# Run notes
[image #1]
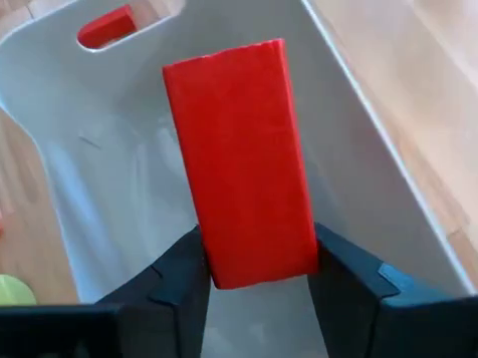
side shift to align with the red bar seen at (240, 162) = 0.3 in left
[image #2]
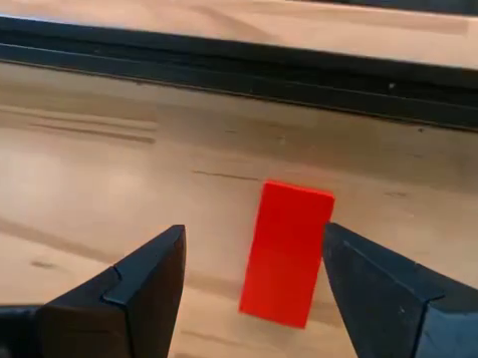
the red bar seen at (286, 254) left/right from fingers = 0.6 in right
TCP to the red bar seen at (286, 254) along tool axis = 1.0 in
